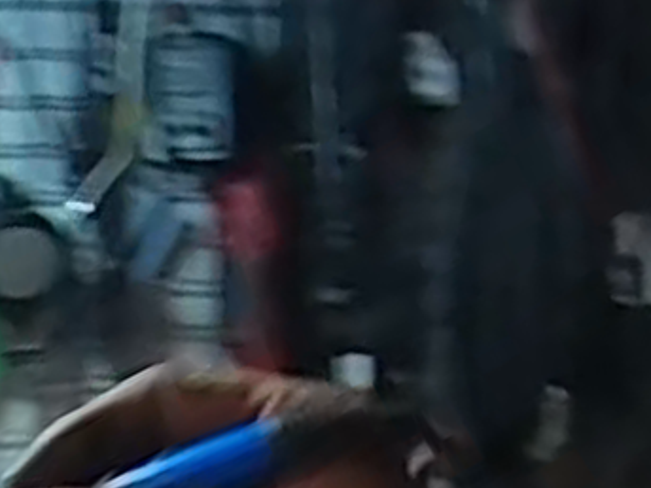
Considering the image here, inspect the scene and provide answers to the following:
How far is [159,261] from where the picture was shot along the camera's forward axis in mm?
938

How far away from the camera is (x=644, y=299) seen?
2.712 feet

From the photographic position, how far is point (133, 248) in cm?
92.0

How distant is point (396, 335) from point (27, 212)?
9.04 inches

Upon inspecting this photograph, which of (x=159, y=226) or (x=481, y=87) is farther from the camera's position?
(x=159, y=226)

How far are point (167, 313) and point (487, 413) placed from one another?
22.3 centimetres

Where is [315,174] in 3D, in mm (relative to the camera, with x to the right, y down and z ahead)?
(-6, -38, 810)

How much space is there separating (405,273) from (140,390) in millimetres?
494

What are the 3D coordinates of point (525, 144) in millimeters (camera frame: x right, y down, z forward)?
(108, -54, 816)

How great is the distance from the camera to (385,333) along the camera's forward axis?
0.880m

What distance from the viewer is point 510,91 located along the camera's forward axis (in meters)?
0.801

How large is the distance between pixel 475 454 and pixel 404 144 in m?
0.186

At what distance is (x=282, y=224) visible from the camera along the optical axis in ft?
2.863

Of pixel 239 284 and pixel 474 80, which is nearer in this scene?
pixel 474 80

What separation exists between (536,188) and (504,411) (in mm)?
126

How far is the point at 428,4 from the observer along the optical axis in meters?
0.845

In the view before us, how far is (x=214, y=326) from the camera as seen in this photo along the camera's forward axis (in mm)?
947

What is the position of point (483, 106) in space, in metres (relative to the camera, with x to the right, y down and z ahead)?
(0.086, -0.076, 0.821)

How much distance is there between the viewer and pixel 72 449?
35.1 cm
